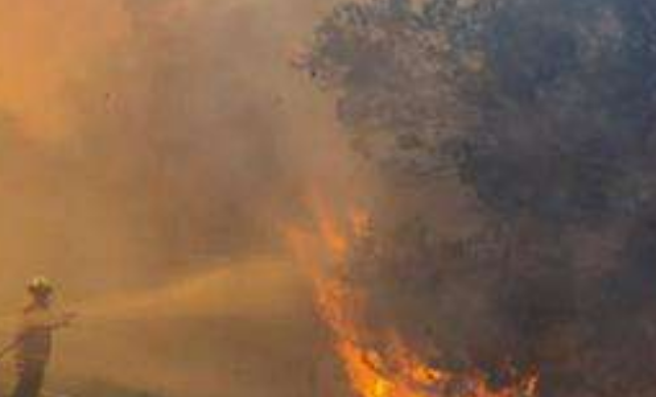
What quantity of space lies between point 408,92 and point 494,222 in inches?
101

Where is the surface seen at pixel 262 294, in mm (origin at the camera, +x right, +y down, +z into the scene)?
(-2009, 2932, 38899)

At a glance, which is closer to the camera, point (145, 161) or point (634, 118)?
point (634, 118)

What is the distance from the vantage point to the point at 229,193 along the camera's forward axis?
40.8 meters

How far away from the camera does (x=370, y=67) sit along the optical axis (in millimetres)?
21123

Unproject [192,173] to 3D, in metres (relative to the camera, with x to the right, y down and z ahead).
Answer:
(-4.76, -0.88, 44.73)

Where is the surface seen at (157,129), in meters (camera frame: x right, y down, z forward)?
(-6.47, -2.61, 48.49)

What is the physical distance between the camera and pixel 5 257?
7292 cm

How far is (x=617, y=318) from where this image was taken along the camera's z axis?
20.0 meters

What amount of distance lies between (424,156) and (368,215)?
2047 millimetres

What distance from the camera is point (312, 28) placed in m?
32.7

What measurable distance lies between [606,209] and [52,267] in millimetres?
47398

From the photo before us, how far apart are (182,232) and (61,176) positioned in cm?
1882

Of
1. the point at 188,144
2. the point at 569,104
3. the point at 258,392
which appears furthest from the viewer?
the point at 188,144

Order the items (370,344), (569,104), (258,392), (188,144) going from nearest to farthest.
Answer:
(569,104)
(370,344)
(258,392)
(188,144)

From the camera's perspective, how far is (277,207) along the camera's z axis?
119ft

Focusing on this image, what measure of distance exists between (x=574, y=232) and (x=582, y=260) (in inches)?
21.2

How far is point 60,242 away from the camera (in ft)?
212

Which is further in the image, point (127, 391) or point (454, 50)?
point (127, 391)

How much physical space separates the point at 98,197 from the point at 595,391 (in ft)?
135

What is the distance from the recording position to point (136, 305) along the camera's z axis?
1973 inches

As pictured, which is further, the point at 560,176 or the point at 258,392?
the point at 258,392

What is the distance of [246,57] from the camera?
37.6 meters
